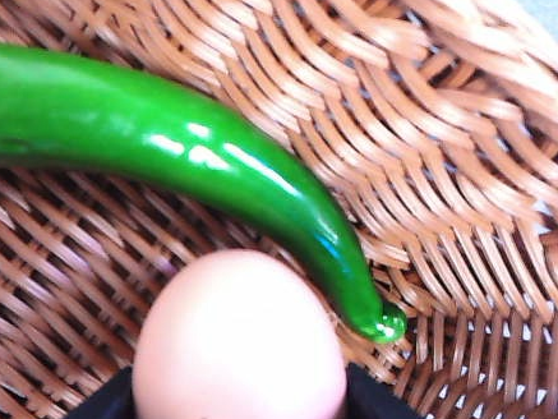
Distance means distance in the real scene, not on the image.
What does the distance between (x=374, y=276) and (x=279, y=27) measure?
0.07 meters

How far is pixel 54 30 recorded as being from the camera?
135 millimetres

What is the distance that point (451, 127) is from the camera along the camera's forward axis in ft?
0.37

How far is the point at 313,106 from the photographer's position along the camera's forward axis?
12.5 cm

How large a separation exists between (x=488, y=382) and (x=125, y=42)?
0.387 feet

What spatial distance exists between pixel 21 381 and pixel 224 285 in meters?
0.07

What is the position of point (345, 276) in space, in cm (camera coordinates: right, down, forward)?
(1.5, 1.5, 13.2)

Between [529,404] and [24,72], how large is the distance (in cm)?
12.6

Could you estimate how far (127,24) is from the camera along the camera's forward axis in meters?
0.13

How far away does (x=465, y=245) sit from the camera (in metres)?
0.13

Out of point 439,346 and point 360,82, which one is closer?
point 360,82

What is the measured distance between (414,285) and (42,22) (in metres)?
0.11

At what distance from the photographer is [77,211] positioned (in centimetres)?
13.5

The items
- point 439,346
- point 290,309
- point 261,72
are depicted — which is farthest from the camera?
point 439,346

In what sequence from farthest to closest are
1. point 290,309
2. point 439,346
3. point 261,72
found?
point 439,346, point 261,72, point 290,309

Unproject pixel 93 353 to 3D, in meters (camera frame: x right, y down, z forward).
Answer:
(-0.044, 0.035, 0.136)

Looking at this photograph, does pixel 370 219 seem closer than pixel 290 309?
No

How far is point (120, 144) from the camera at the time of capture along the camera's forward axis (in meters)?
0.11

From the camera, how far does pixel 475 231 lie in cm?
13.0

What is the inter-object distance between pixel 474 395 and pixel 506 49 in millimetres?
85

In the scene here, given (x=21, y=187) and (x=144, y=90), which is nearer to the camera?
(x=144, y=90)

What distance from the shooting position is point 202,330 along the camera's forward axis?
9.6 centimetres

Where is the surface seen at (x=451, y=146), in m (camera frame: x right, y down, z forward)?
(0.033, -0.012, 0.116)
